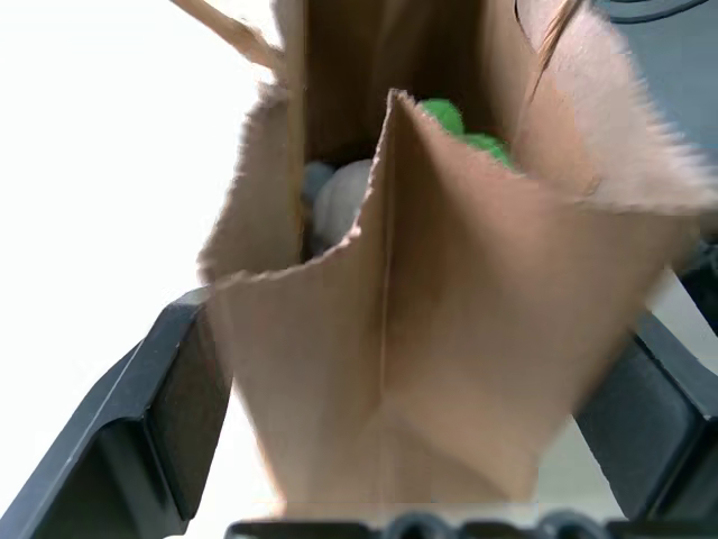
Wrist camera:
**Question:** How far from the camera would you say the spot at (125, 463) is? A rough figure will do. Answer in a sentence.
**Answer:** From the lens, the spot at (125, 463) is about 6 centimetres away.

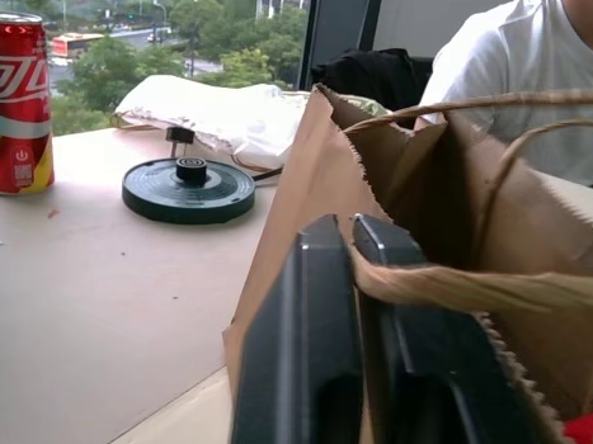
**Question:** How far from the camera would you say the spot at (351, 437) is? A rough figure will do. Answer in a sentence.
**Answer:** From the lens, the spot at (351, 437) is about 6 centimetres away.

